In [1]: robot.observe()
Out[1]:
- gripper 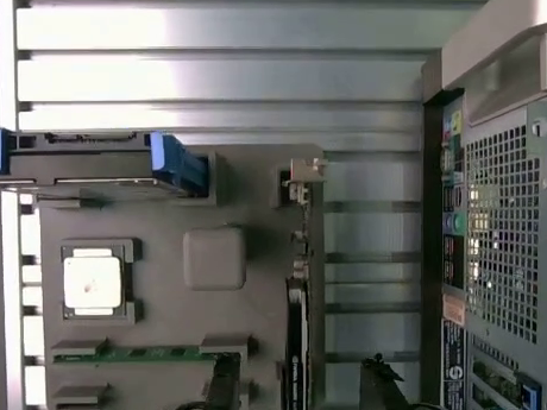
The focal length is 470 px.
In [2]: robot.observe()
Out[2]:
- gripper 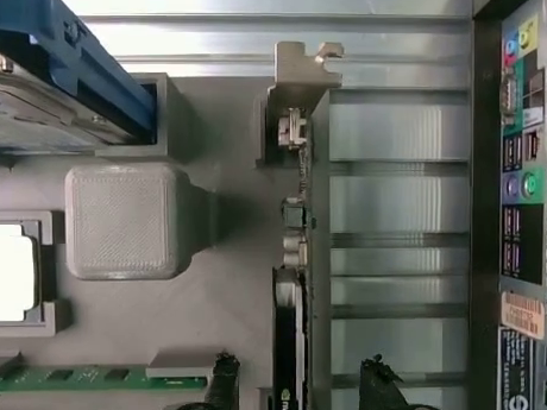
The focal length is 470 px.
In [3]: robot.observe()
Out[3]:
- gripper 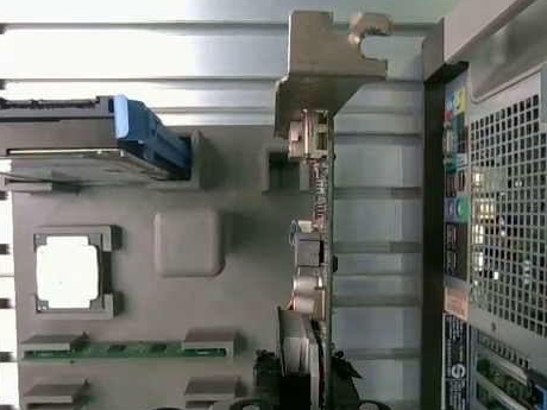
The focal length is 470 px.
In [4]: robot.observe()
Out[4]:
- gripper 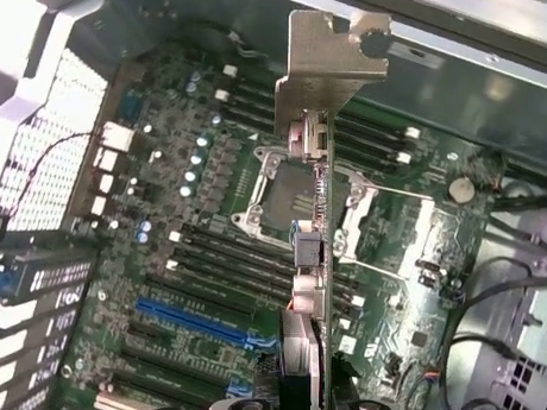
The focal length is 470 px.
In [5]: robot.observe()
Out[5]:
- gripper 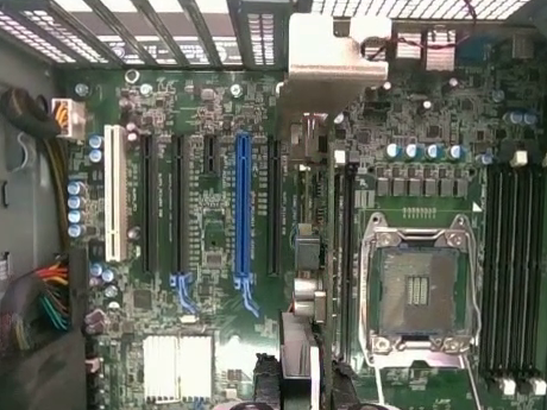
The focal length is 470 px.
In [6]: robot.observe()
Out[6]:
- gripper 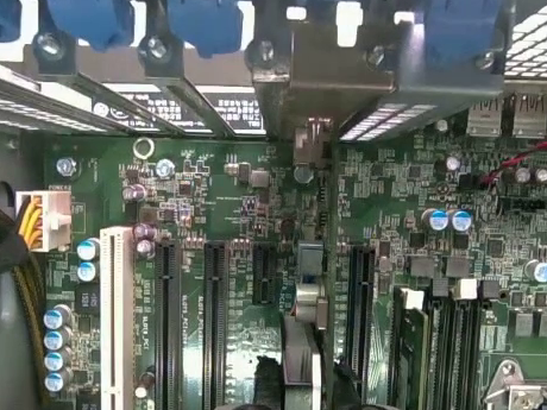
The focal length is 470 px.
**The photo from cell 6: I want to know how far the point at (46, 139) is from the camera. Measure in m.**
roughly 0.197 m

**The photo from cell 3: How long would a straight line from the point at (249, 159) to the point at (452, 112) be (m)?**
roughly 0.143 m

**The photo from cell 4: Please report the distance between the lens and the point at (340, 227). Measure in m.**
roughly 0.367 m

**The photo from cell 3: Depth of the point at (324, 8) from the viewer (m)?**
roughly 0.346 m

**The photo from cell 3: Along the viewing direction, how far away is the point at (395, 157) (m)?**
roughly 0.344 m

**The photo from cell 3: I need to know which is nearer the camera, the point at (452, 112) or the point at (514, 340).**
the point at (514, 340)

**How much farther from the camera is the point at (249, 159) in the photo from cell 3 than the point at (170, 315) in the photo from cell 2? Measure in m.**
0.086 m

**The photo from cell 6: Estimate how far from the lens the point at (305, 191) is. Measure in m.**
roughly 0.199 m

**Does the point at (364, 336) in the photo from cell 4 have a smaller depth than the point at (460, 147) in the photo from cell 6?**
no

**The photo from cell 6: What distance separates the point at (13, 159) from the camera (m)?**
roughly 0.189 m

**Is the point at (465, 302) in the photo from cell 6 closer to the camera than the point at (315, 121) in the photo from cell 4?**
no

